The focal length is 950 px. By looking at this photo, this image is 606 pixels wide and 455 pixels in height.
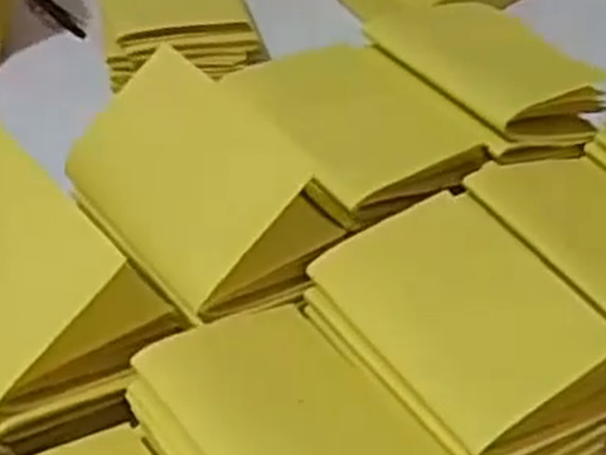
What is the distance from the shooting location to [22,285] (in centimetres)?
61.5

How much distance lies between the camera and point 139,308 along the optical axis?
21.73 inches

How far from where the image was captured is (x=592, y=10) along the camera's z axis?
2.978 ft

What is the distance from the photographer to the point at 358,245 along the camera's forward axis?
604 mm

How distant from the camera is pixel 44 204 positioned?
0.62 metres

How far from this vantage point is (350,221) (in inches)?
23.66
